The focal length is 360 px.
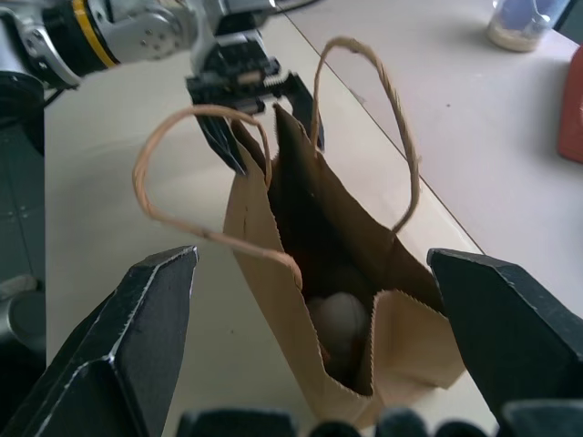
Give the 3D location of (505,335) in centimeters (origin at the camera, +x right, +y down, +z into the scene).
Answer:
(4.3, 2.3, 7.1)

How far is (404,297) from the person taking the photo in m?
0.152

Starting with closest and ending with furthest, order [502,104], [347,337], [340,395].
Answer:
[340,395] → [347,337] → [502,104]

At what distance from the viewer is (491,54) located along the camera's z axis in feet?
1.760

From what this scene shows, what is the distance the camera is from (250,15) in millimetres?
263

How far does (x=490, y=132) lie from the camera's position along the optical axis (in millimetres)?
433

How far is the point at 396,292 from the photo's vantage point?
0.150 m

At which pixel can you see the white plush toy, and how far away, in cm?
(340, 320), 25.0 cm

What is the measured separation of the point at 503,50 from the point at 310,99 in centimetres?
43.4

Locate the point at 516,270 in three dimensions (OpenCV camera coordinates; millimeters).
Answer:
(48, 11, 75)

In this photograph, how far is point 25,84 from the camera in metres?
0.289

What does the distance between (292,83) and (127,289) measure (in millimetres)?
256

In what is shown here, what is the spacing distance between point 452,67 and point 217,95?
1.286 ft

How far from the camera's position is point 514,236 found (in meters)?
0.344

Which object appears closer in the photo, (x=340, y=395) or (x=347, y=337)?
(x=340, y=395)

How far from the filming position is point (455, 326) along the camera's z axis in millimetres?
87

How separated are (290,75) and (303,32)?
0.318 metres

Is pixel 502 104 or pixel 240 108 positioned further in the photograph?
pixel 502 104
